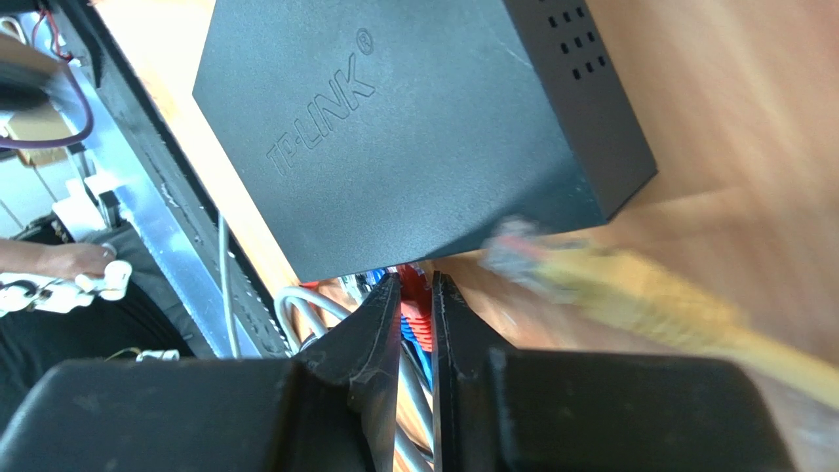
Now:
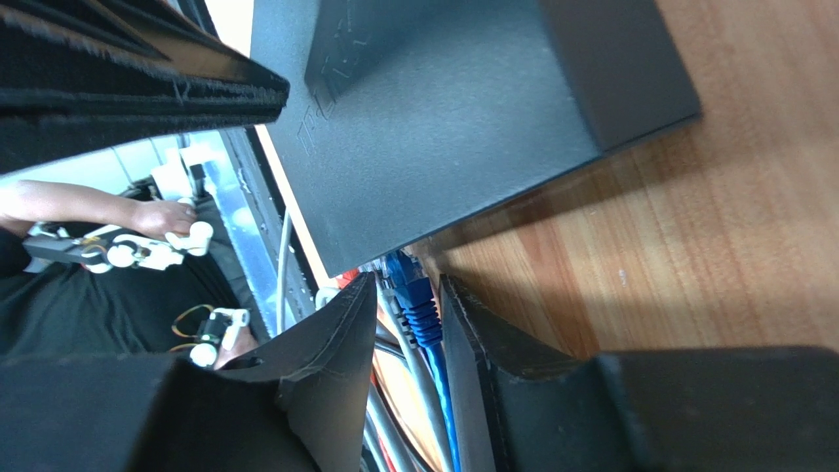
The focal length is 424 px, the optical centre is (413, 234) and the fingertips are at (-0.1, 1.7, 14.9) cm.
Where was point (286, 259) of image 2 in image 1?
[228, 268]
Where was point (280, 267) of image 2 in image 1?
[223, 278]
